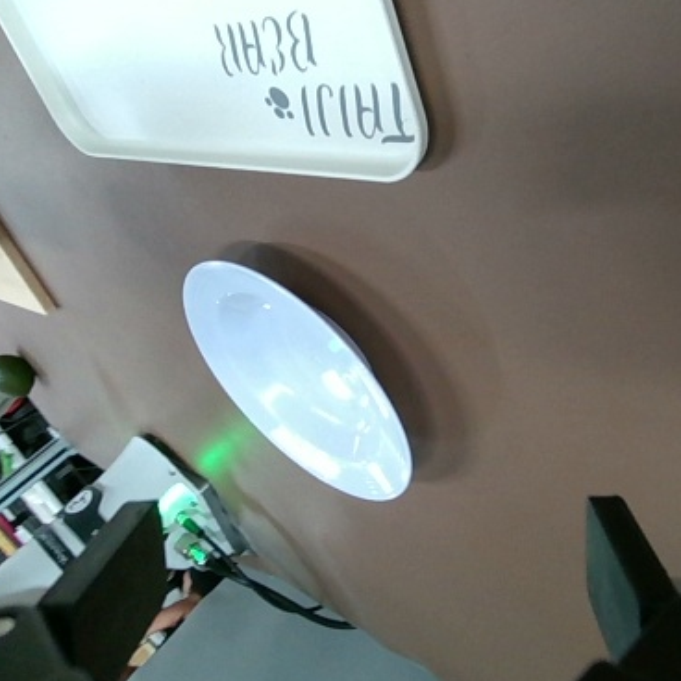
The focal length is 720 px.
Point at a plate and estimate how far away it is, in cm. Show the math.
Location: (282, 359)
Edge pixels: (191, 271), (406, 487)
Size in the image = √((406 - 191)² + (487 - 271)²) = 305 px
Physical size ≈ 21.4 cm
Distance = focal length · physical size / size in the image = 720 · 21.4 / 305 = 50.5 cm
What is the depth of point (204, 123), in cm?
45.1
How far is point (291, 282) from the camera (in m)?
0.503
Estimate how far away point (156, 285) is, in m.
0.670
